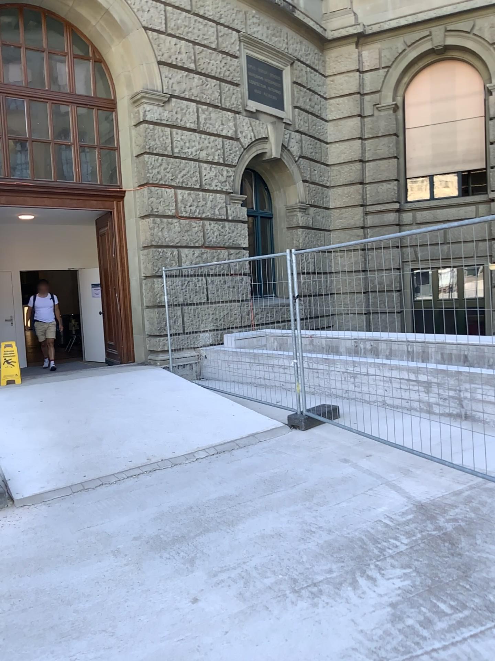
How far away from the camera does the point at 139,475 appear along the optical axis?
16.1ft

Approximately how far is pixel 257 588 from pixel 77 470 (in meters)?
2.44

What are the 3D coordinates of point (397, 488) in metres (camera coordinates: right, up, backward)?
(1.16, -1.27, -4.22)

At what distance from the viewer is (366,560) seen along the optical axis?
3.18m

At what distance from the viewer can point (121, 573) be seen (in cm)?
327

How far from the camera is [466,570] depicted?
2.99 m

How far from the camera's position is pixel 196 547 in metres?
3.51

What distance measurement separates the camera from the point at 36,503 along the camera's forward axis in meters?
4.43

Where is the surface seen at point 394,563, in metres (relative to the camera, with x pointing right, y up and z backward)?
(0.84, -1.36, -3.12)

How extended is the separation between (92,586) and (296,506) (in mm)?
1540

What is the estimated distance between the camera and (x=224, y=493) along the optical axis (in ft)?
14.3

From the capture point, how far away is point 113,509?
4227mm

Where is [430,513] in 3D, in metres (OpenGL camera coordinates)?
(1.25, -1.29, -3.72)

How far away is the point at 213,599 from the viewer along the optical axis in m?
2.92
